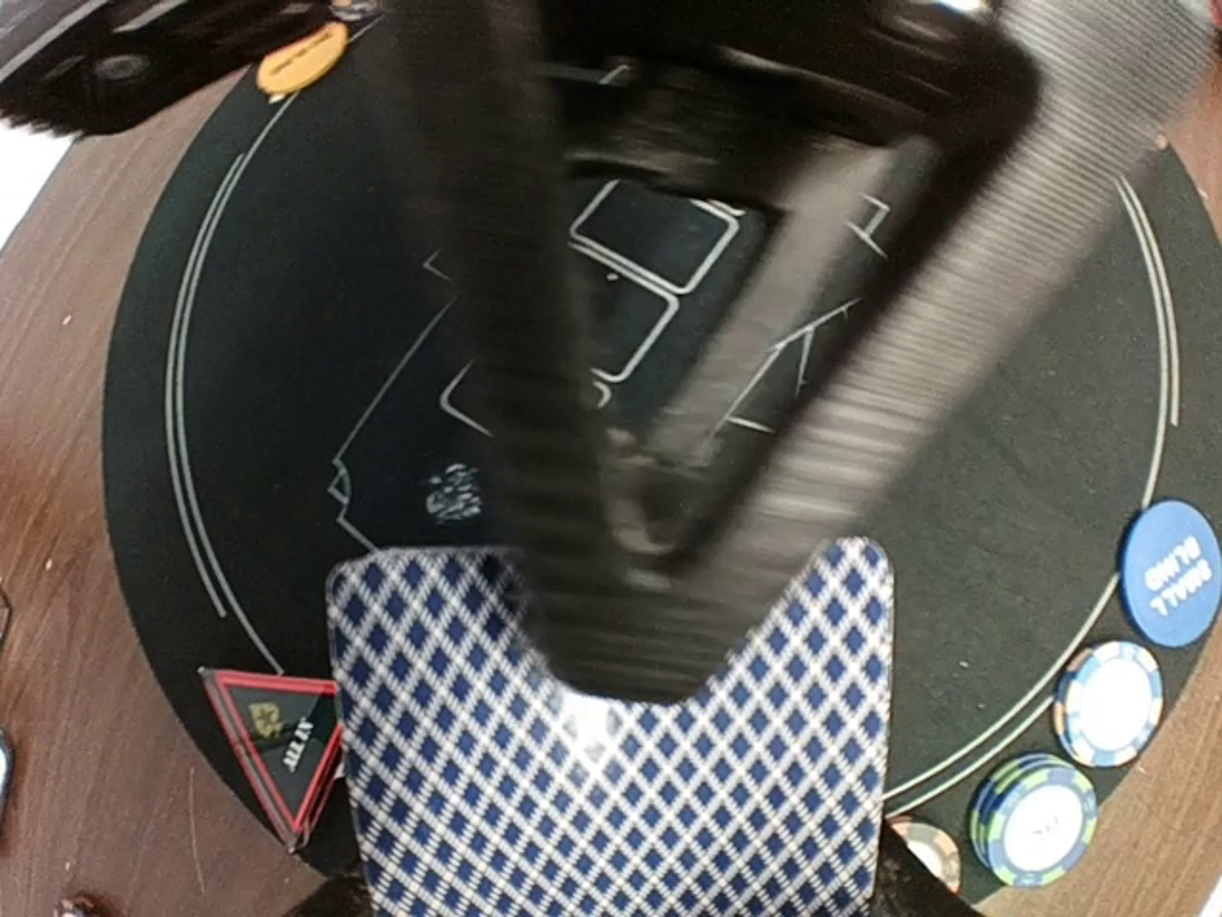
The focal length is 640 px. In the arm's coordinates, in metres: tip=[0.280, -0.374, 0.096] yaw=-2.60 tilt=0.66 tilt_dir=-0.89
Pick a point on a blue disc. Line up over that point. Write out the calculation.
Blue disc: at (1173, 558)
Going straight down, the gripper lands at: (634, 810)
Gap right in the picture ≈ 0.171 m
Gap up in the picture ≈ 0.040 m
Picture right, in the arm's axes = (cos(yaw), sin(yaw)) = (cos(-2.60), sin(-2.60)) = (-0.857, -0.516)
Picture up, in the arm's axes = (-sin(yaw), cos(yaw)) = (0.516, -0.857)
Move = gap right × picture right + gap up × picture up = 0.171 × (-0.857, -0.516) + 0.040 × (0.516, -0.857) = (-0.126, -0.123) m
Target = tip + move = (0.280, -0.374) + (-0.126, -0.123) = (0.154, -0.497) m
Distance to move = √((-0.126)² + (-0.123)²) = 0.176 m
Lined up already (within 0.02 m)? 0.176 ≥ 0.02, so no
